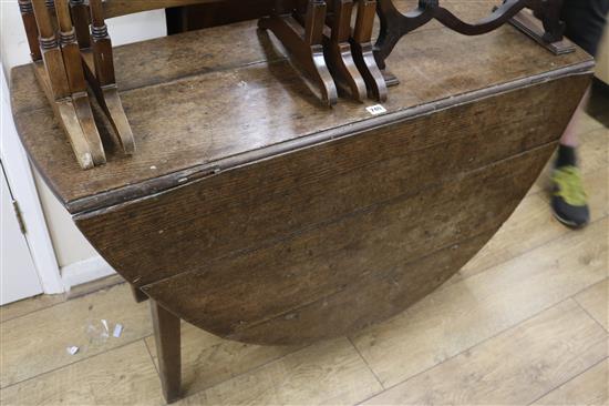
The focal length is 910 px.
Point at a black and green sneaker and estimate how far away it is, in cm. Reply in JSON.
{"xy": [569, 198], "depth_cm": 248.9}
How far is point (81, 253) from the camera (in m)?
2.188
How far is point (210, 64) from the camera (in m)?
1.751
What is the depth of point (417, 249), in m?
1.949
